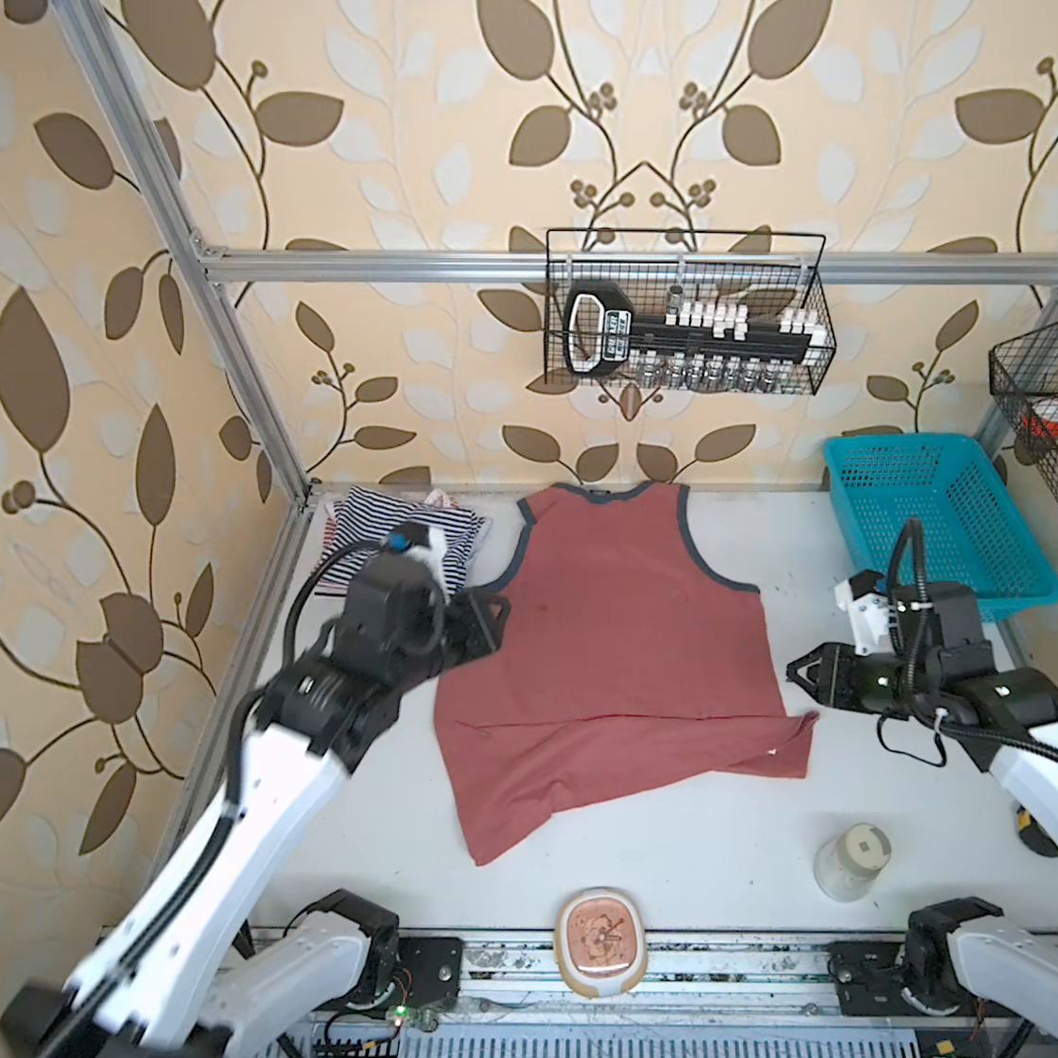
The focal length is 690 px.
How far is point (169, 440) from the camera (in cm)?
90.9
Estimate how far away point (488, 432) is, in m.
1.177
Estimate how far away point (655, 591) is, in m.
1.085
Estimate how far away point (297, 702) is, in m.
0.496
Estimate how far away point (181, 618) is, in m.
0.934
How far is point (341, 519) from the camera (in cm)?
107.5
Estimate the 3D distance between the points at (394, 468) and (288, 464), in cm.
17.7
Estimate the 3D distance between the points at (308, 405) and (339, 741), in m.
0.804
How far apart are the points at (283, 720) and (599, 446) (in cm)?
80.7
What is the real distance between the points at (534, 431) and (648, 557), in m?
0.287
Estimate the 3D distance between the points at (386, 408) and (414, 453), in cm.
10.0
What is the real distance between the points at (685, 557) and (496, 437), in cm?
38.1
